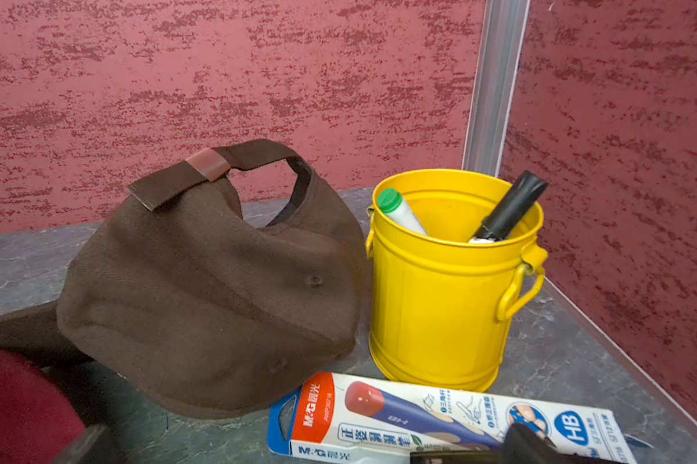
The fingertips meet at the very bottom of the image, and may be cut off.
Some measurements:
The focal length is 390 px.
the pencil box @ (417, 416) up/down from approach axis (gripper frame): Down by 11.0 cm.
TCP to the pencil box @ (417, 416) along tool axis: 10.1 cm.
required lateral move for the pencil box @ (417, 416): Right.
